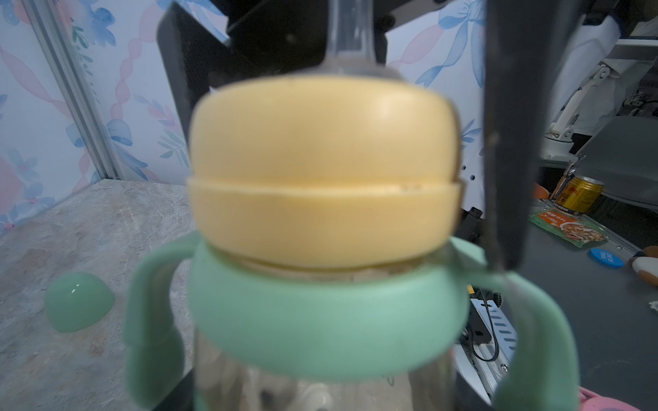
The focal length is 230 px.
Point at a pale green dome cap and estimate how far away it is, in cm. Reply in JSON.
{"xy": [80, 302], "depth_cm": 27.7}
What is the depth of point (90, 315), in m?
0.286
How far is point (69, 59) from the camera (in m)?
0.483
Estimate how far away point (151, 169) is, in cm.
62.3
